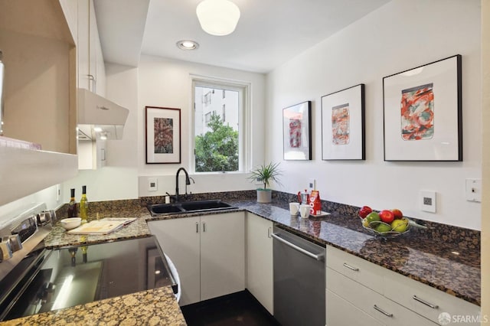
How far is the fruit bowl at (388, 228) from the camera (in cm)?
146.9
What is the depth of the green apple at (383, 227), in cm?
147.0
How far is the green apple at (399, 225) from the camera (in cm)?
144.5
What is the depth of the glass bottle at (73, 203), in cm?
195.5
